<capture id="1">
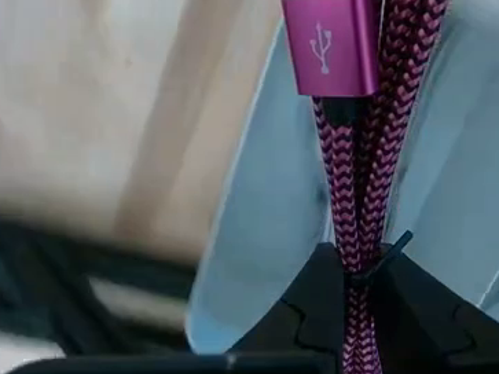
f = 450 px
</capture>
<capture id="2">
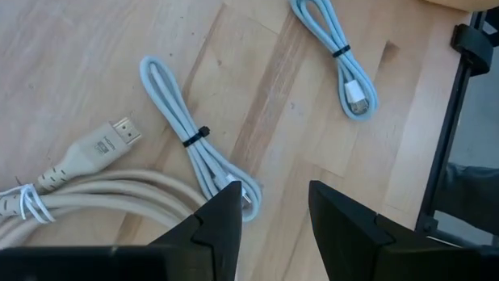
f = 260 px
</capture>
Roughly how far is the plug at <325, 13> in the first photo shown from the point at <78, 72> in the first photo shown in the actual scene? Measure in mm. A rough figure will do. 203 millimetres.
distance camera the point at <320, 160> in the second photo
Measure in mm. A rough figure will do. 204 millimetres.
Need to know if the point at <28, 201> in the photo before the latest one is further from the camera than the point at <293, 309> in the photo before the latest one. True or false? True.
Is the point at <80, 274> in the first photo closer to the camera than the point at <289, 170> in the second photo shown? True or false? False.
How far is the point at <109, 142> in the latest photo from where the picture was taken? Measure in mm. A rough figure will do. 145 millimetres.
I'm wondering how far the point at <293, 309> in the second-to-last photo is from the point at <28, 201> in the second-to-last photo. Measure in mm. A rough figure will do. 247 millimetres.
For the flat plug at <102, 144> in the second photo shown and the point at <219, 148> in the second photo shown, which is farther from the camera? The point at <219, 148> in the second photo shown.
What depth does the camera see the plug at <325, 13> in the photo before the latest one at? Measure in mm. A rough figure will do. 74 millimetres.
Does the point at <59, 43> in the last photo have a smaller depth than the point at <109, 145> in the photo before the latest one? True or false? True.
